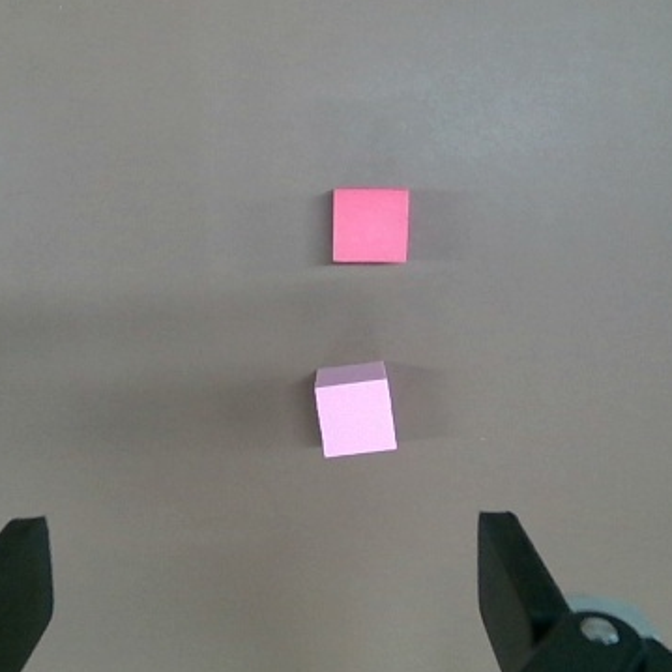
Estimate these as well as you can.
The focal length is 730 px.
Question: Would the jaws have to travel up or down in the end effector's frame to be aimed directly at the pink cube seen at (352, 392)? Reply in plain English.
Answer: You'd move down.

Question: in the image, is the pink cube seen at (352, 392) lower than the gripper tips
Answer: No.

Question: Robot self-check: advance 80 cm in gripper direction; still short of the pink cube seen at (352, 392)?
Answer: no

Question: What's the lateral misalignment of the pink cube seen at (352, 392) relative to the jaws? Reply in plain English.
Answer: 4.7 cm right or so.

